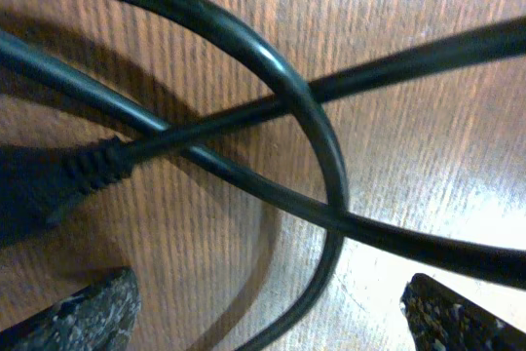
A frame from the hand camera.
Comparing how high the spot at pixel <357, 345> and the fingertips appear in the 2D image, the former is lower.
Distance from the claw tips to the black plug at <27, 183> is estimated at 6.9 cm.
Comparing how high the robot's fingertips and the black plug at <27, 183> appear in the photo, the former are lower.
